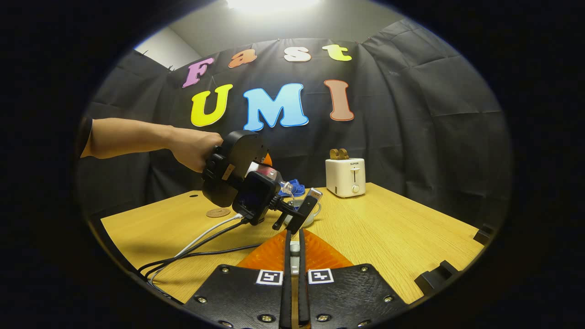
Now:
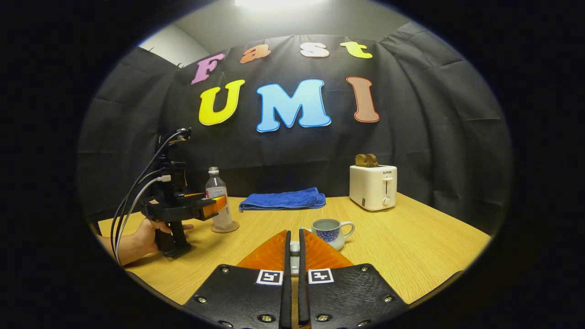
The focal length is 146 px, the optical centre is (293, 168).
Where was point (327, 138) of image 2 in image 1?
[306, 136]
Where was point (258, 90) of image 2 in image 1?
[245, 94]
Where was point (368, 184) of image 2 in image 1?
[338, 174]
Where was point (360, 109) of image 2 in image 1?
[336, 109]
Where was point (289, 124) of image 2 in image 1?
[271, 124]
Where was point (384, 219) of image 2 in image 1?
[354, 204]
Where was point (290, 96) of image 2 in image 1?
[273, 99]
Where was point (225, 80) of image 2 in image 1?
[214, 84]
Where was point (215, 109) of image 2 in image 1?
[205, 112]
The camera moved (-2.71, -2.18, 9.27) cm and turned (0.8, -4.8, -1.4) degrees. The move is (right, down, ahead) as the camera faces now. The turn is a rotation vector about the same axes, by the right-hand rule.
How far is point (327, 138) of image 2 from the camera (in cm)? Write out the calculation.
Match in image 1: (306, 136)
Lens distortion: small
Corrected for the turn = (306, 136) rotated by (-0.8, 4.8, 1.4) degrees = (319, 138)
Shift in x = 319 - 327 = -8 px, too small to triangulate
Depth by eye ≈ 64.0 cm
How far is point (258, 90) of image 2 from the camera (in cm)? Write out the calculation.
Match in image 1: (245, 94)
Lens distortion: too large to triangulate
Depth by eye ≈ 65.7 cm
